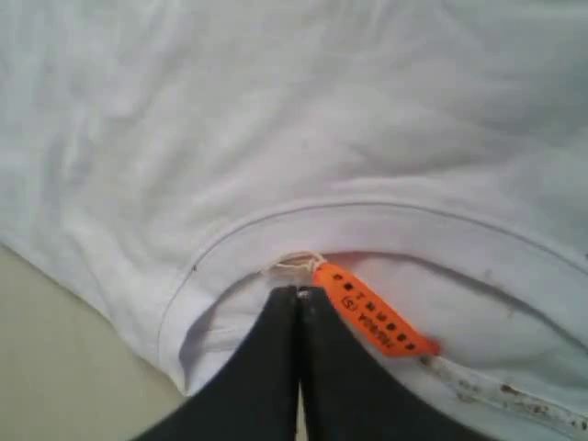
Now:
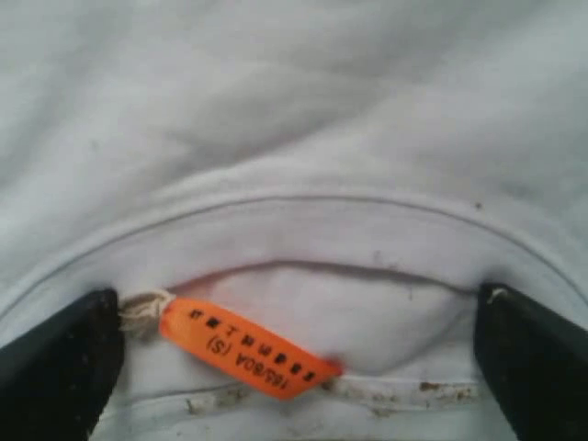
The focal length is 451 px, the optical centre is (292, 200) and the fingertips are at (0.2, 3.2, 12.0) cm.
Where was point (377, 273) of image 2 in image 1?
[485, 287]
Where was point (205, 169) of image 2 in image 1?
[371, 176]
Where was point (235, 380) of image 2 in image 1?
[356, 331]
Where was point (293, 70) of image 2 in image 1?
[453, 119]
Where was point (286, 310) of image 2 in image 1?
[405, 295]
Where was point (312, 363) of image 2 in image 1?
[415, 338]
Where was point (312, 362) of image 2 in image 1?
[415, 337]
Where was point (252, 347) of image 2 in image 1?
[372, 312]
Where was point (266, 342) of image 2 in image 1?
[383, 311]
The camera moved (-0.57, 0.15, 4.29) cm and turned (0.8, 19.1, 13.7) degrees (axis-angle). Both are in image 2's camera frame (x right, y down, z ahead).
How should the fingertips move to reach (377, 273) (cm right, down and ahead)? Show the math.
Same point in image 1: (485, 287)
Lens distortion: small
Corrected for the turn = (485, 287) rotated by (-0.8, -19.1, -13.7) degrees = (340, 259)
Disparity in x = 340 - 377 = -37 px
Pixels from centre = 340 - 292 = 48 px
Depth = (focal length · move right - pixels from centre · move ahead) / disparity = (451 · (-0.57) - 48 · 4.29) / (-37) = (-257.07 - 205.92) / (-37) = -462.99 / (-37) = 12.5 cm
Right of the camera = (x - centre x) · depth / focal length = (377 - 292) · 12.5 / 451 = 2.4 cm
Down from the camera = (y - centre y) · depth / focal length = (273 - 200) · 12.5 / 451 = 2.0 cm
From the fingertips = (right, down, depth) - fingertips = (2.4, 2.0, 12.5) - (0.2, 3.2, 12.0) = (2.2, -1.2, 0.5) cm
Between the fingers? maybe
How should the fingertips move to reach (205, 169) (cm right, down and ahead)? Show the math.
Same point in image 1: (371, 176)
Lens distortion: small, but the point shifts too little to triangulate reliably
Depth by eye ≈ 10.9 cm
Right of the camera = (x - centre x) · depth / focal length = (205 - 292) · 10.9 / 451 = -2.1 cm
Down from the camera = (y - centre y) · depth / focal length = (169 - 200) · 10.9 / 451 = -0.7 cm
From the fingertips = (right, down, depth) - fingertips = (-2.1, -0.7, 10.9) - (0.2, 3.2, 12.0) = (-2.3, -3.9, -1.1) cm
Between the fingers? no
